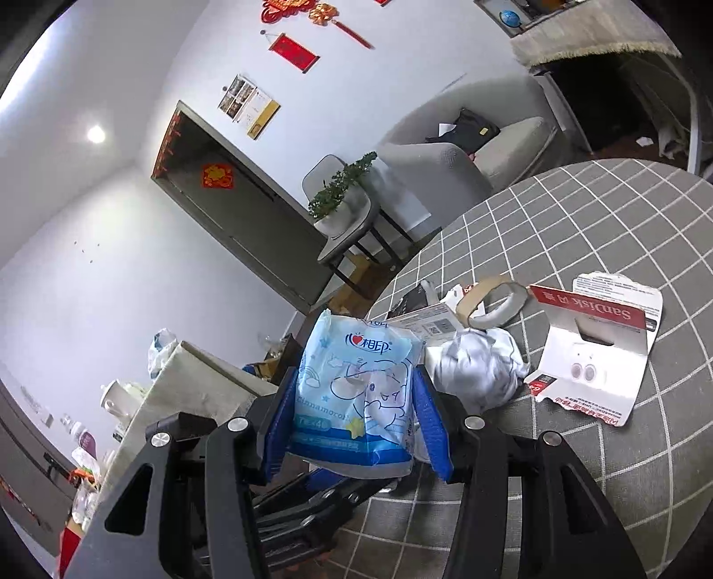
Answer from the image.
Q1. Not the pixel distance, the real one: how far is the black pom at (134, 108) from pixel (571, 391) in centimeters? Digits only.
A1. Not visible

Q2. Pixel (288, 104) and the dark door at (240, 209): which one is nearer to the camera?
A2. pixel (288, 104)

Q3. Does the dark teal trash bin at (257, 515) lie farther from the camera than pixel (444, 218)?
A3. Dark teal trash bin not found

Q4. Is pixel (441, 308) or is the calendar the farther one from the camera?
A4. calendar

